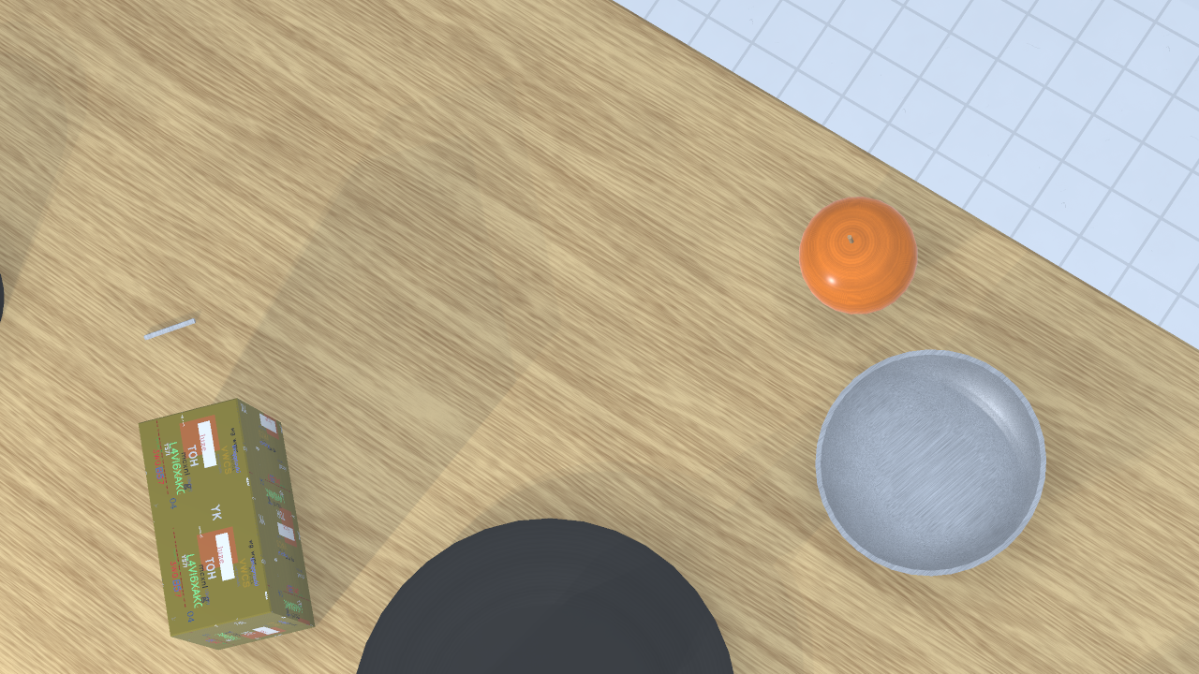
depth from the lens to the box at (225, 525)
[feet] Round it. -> The depth is 5 feet.
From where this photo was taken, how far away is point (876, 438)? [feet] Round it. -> 5 feet, roughly.
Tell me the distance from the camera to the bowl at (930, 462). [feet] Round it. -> Around 5 feet.
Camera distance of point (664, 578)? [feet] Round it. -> About 5 feet.
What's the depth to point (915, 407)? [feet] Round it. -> Looks like 5 feet.
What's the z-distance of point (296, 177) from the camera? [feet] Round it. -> 5 feet.
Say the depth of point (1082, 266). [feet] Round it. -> Its depth is about 8 feet.
